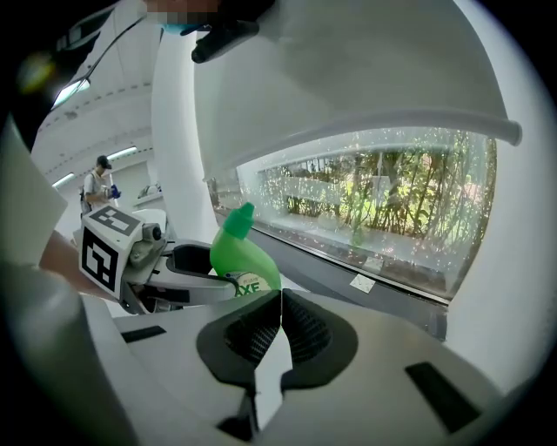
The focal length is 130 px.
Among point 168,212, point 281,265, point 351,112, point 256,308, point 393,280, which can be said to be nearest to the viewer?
point 256,308

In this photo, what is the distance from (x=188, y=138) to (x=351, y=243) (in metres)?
0.80

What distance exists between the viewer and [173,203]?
0.54 metres

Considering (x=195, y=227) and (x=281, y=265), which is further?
(x=195, y=227)

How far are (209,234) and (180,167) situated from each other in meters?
0.38

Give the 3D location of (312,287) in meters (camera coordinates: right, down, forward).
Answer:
(0.078, 0.152, 0.284)

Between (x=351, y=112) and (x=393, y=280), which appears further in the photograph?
(x=393, y=280)

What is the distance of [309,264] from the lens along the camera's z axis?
13.25 inches

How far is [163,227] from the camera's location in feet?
2.12

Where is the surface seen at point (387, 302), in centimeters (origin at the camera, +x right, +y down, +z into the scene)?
(20.8, 15.4, 18.7)

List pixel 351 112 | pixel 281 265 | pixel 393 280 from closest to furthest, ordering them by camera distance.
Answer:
pixel 351 112, pixel 393 280, pixel 281 265

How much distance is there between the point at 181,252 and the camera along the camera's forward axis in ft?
0.54

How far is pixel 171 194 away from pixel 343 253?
753 mm

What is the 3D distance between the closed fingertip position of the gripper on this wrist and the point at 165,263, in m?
0.13

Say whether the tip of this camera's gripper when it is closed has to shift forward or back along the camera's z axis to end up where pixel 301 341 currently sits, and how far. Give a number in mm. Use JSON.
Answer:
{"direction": "back", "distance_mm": 33}

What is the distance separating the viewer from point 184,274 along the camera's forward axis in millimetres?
122

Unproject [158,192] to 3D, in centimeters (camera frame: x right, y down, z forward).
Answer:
(-139.4, -34.3, 118.7)

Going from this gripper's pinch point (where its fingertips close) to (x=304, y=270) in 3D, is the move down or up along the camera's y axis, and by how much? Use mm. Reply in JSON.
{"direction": "down", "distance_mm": 69}

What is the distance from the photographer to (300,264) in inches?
13.56

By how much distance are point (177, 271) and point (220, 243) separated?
6.1 cm

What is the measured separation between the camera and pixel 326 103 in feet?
0.41

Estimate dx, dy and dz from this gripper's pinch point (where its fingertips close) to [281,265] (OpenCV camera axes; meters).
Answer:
(0.013, 0.068, 0.258)

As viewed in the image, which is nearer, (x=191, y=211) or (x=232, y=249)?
(x=232, y=249)

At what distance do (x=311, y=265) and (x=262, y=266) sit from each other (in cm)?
21.6

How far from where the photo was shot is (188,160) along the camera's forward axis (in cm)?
52.4

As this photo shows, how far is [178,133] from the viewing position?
0.46m

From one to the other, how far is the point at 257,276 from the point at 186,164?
658 millimetres
